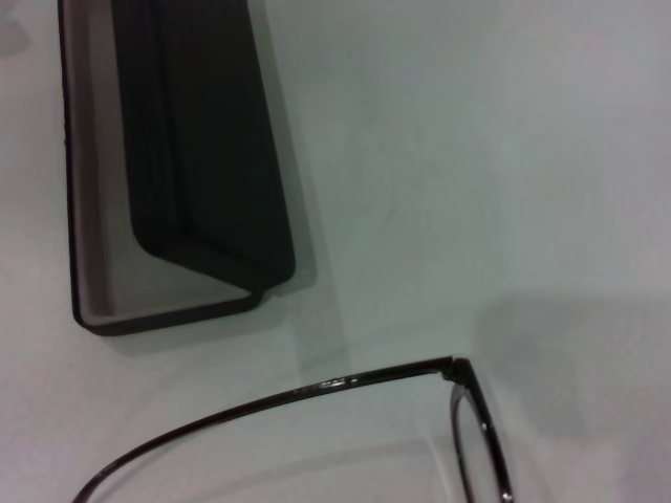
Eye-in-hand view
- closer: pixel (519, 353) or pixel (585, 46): pixel (519, 353)
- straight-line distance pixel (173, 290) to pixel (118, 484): 7.2 centimetres
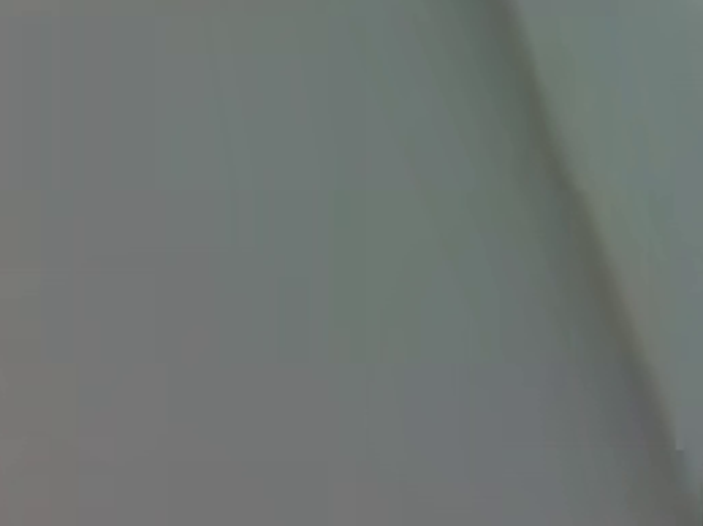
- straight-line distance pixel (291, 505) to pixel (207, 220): 15.2 centimetres
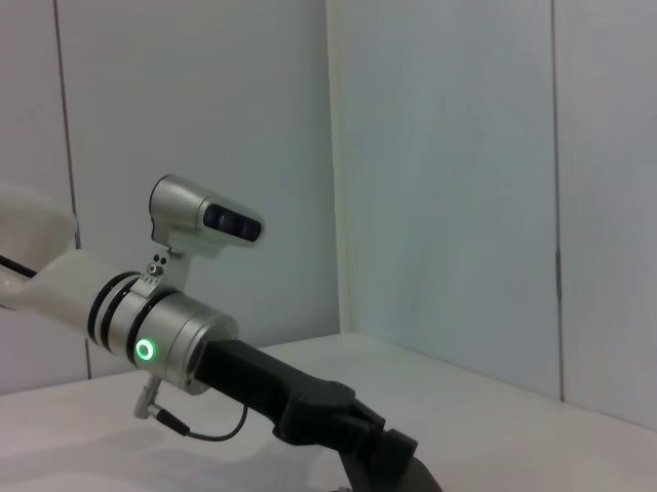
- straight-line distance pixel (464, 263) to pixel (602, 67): 26.5 centimetres
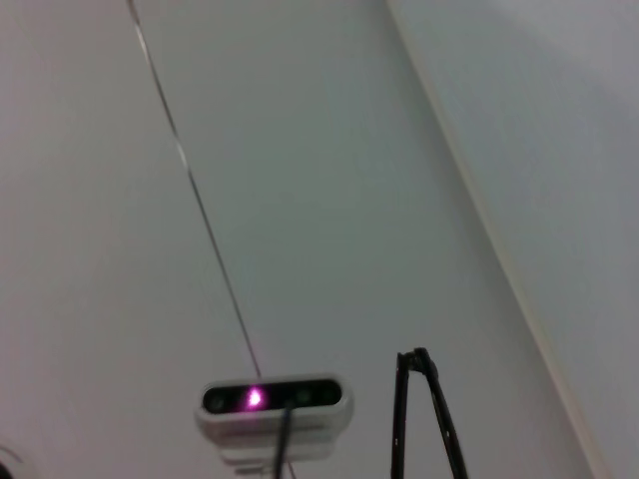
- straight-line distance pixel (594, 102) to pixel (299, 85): 37.7 centimetres
